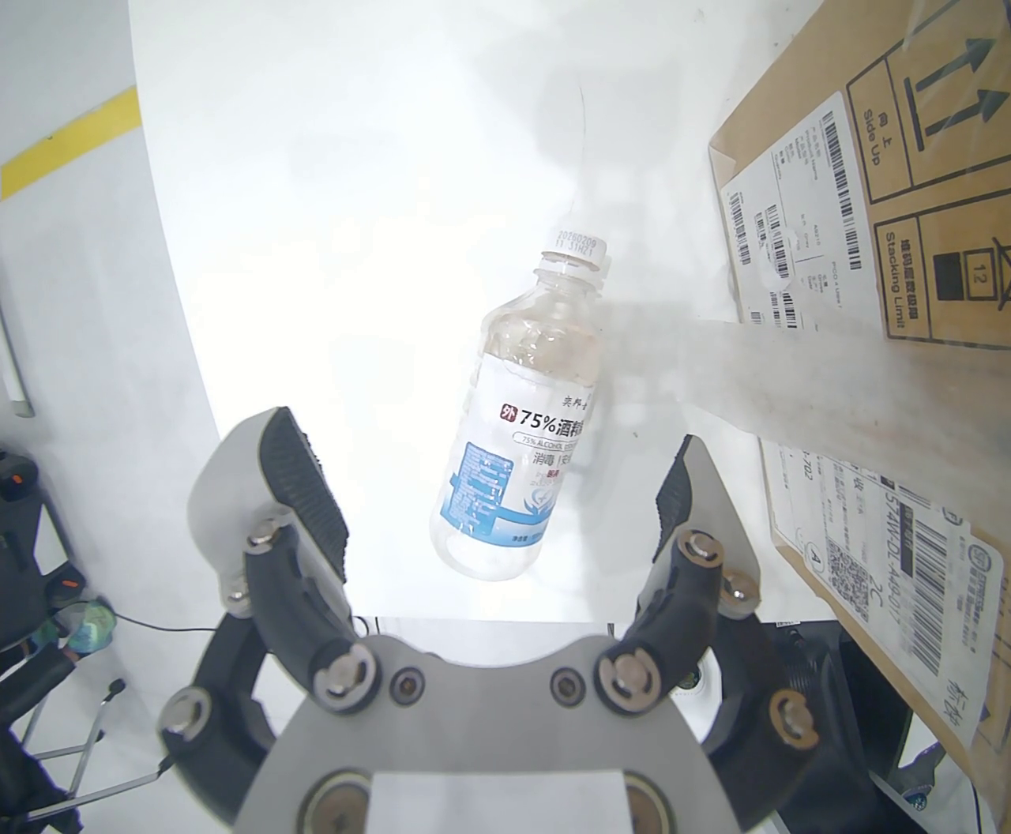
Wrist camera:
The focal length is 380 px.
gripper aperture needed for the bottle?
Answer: The bottle: about 57 millimeters.
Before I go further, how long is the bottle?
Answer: around 173 millimeters
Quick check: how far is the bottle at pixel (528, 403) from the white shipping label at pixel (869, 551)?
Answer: roughly 144 millimeters
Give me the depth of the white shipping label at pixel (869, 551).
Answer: 133 millimeters.
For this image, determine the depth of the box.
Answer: The box sits about 93 millimeters away.
